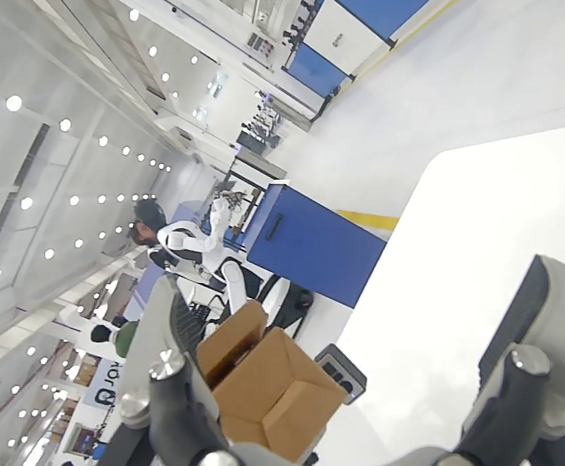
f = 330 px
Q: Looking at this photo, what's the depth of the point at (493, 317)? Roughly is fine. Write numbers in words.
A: forty-three centimetres
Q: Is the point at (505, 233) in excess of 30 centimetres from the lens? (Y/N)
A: Y
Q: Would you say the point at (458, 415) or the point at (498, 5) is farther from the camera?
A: the point at (498, 5)
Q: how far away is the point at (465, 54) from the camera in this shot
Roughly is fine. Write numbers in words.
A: two hundred thirty-seven centimetres
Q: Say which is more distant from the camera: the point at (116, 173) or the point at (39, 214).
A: the point at (116, 173)
